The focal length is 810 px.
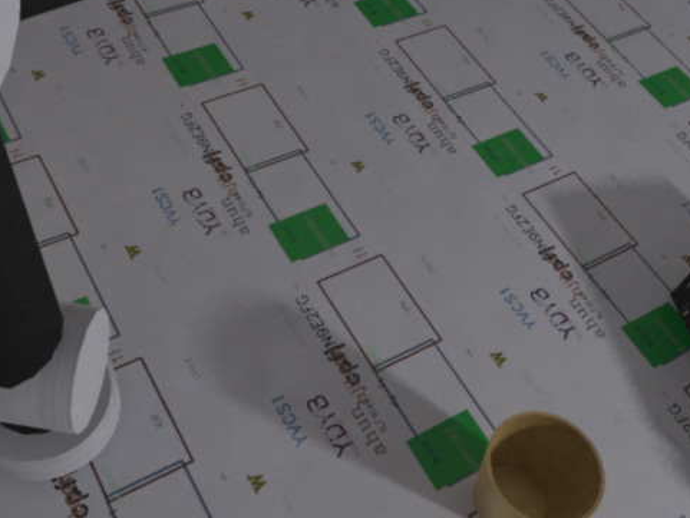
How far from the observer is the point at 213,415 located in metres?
0.643

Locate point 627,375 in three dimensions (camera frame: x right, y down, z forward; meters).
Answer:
(0.251, 0.103, 0.721)

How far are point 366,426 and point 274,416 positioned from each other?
0.076 m

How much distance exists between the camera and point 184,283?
70.7 cm

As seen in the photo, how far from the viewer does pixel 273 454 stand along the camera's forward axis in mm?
632

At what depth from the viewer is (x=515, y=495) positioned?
25.14 inches

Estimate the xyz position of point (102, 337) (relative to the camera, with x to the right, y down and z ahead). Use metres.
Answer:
(-0.174, 0.056, 0.570)

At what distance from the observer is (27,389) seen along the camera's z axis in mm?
509

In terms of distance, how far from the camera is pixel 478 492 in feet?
2.002

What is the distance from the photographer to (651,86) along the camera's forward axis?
0.940m

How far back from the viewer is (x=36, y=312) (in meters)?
0.462

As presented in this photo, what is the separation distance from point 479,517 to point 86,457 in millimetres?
306

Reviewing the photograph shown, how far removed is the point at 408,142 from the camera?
0.838 meters

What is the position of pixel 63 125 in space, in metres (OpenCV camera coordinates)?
(-0.276, -0.131, 0.786)
